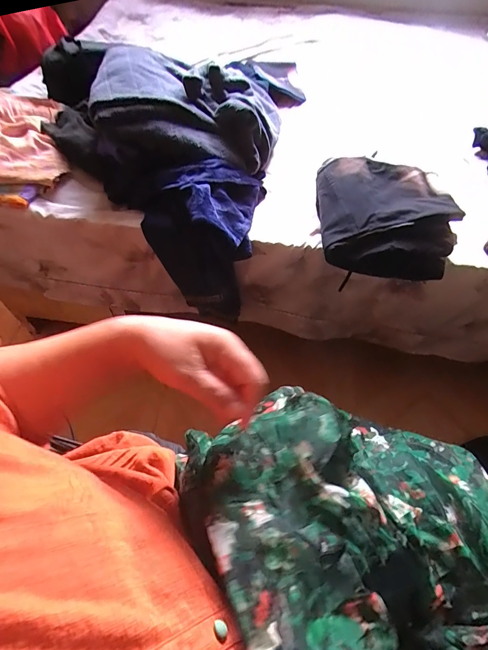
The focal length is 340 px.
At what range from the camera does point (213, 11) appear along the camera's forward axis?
1386mm

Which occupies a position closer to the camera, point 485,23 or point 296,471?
point 296,471

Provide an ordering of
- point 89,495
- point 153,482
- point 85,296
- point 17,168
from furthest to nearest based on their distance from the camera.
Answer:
point 85,296 → point 17,168 → point 153,482 → point 89,495

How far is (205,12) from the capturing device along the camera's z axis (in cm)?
138.8

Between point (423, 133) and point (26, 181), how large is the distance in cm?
127.1

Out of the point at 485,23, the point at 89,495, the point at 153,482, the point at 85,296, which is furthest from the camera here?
the point at 485,23

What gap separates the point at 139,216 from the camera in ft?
2.104

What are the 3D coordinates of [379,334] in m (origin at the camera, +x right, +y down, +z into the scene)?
(0.321, 0.023, 0.814)

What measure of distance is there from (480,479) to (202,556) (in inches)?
13.25

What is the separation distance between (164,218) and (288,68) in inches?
31.47

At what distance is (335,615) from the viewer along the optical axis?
11.26 inches

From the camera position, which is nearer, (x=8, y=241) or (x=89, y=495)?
(x=89, y=495)

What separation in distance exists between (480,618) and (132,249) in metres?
0.690

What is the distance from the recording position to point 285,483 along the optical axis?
335 millimetres

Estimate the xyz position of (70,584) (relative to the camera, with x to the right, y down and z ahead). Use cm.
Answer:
(-9.7, 14.4, 19.1)

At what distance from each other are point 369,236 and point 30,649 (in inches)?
23.83

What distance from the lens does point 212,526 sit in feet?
0.965

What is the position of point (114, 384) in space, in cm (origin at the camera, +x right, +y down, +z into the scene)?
(-13.0, 6.0, 34.6)

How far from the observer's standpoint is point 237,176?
0.680m

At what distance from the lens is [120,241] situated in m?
0.636

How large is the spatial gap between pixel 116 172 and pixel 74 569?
0.667 meters

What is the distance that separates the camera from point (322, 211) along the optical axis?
62.5 cm

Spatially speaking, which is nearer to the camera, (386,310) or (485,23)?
(386,310)
